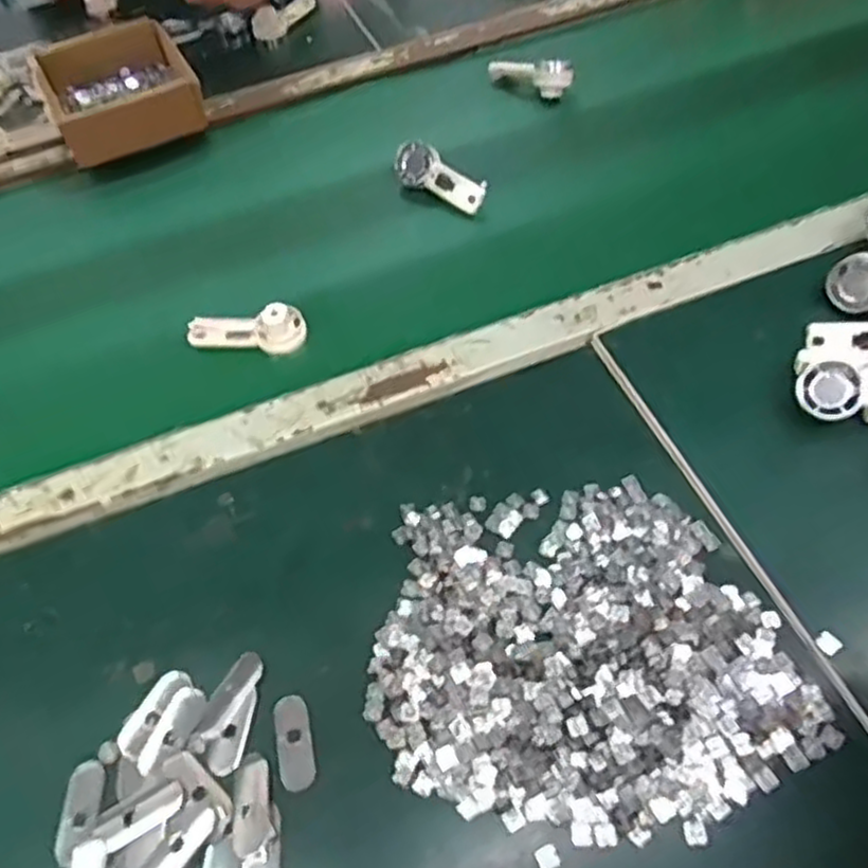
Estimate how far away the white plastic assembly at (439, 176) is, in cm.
70.7
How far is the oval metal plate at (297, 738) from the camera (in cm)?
42.8
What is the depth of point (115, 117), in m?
0.79
